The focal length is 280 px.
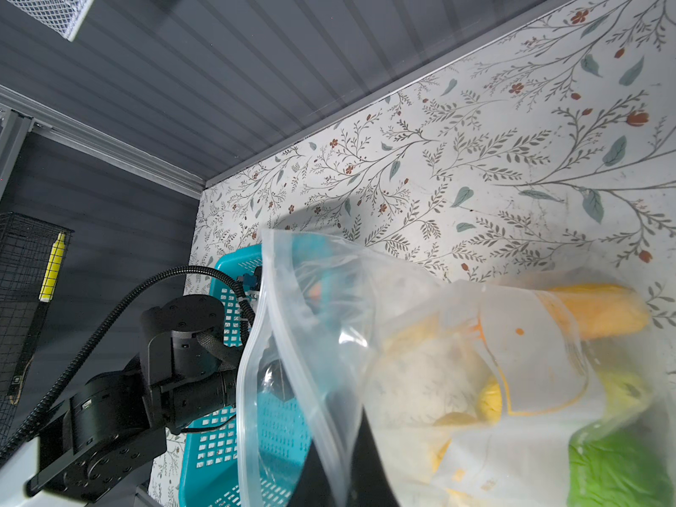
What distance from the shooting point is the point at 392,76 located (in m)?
0.496

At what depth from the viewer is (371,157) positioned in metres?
0.475

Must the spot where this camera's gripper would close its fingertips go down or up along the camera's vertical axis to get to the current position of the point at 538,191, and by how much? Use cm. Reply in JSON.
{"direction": "up", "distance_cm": 11.4}

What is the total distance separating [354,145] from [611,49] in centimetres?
34.0

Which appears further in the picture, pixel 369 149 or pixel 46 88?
pixel 46 88

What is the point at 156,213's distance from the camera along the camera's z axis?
793mm

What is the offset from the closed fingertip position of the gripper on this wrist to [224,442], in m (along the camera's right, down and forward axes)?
(-0.176, 0.227, 0.358)

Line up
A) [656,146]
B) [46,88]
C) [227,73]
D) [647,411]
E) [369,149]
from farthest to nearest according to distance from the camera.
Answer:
1. [46,88]
2. [227,73]
3. [369,149]
4. [656,146]
5. [647,411]

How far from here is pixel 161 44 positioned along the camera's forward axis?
18.34 inches

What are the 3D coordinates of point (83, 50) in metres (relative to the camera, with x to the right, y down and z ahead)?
(-0.428, -0.322, 0.482)

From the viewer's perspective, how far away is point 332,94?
21.51 inches

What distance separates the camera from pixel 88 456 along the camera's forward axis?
9.18 inches

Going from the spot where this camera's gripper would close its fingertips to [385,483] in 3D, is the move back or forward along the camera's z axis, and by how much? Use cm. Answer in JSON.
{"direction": "back", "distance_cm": 3.4}

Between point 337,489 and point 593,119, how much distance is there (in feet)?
1.323

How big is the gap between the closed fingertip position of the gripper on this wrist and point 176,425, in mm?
266

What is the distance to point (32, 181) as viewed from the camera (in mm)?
610

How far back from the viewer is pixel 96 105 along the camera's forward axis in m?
0.604

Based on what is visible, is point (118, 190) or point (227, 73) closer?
point (227, 73)

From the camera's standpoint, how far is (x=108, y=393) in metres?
0.259

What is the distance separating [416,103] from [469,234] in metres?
0.225

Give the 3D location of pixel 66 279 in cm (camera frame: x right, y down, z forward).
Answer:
(-58.9, 5.2, 63.3)

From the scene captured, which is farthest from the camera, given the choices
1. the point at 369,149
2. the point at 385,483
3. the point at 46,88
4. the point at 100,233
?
the point at 100,233

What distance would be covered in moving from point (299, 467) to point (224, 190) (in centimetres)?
62.1

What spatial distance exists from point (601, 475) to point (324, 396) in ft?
0.800

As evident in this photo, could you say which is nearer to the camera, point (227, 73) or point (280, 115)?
point (227, 73)

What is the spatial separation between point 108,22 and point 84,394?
498 mm

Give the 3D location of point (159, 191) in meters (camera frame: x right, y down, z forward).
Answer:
(-0.498, -0.164, 0.805)
